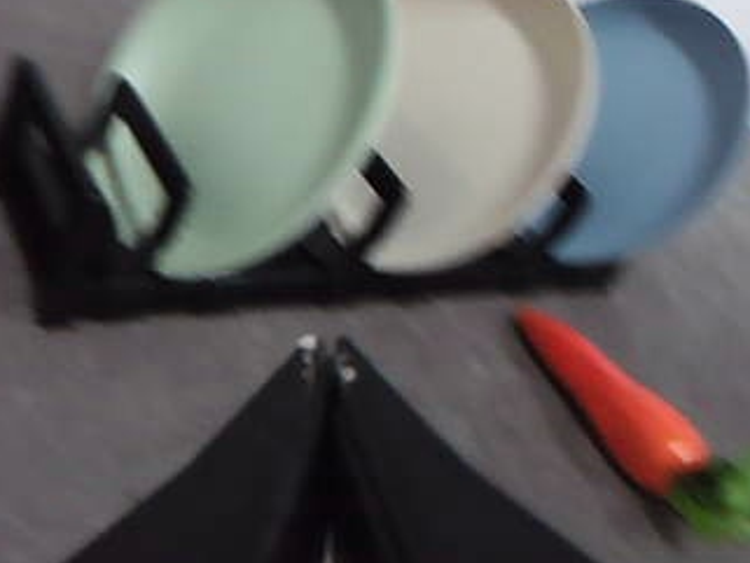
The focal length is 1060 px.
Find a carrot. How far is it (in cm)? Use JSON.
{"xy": [725, 498], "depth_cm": 51.8}
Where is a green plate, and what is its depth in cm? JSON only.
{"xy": [258, 59], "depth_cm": 58.8}
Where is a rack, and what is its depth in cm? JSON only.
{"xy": [87, 274], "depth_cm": 49.8}
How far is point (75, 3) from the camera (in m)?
0.795
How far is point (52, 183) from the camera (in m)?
0.541
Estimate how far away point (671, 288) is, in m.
0.764
